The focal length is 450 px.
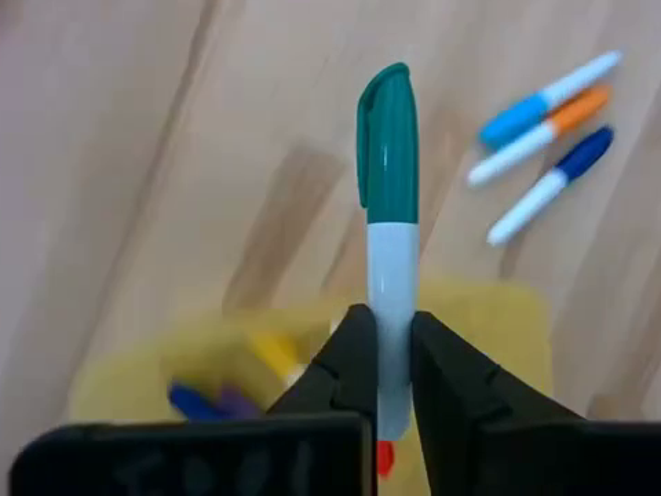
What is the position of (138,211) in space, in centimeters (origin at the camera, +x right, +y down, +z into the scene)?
(-9.3, -1.8, 22.2)

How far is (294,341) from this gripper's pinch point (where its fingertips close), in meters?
0.134

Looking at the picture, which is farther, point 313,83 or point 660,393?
point 660,393

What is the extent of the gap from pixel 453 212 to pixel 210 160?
5.04 inches

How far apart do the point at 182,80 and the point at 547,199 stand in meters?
0.195

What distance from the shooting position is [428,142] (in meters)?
0.231

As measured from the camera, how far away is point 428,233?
23.6 centimetres

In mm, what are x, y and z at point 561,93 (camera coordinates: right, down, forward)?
(120, -81, 225)

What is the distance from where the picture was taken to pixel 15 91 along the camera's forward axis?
0.212m

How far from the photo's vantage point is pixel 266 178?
0.226 meters

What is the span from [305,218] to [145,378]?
0.377 ft

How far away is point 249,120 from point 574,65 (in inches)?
6.93

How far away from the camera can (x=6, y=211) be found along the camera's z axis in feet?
0.712

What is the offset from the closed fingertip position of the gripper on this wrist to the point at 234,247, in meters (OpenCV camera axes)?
(-0.065, -0.020, 0.120)

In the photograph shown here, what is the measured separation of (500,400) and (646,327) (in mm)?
254

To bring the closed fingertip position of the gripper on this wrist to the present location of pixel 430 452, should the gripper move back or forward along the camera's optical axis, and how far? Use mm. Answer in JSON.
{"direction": "back", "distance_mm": 29}

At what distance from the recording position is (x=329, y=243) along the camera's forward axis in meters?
0.232

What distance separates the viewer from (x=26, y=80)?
211mm

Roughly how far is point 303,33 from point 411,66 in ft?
0.184

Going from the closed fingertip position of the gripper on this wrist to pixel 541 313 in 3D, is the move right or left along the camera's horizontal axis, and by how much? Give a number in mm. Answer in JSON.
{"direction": "right", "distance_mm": 104}

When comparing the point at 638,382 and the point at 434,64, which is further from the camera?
the point at 638,382

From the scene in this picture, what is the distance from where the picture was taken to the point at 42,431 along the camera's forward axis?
23.0cm

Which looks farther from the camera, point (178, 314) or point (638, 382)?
point (638, 382)

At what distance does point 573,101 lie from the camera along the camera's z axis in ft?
0.761

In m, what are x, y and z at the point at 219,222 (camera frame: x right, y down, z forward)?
(-0.055, -0.013, 0.226)
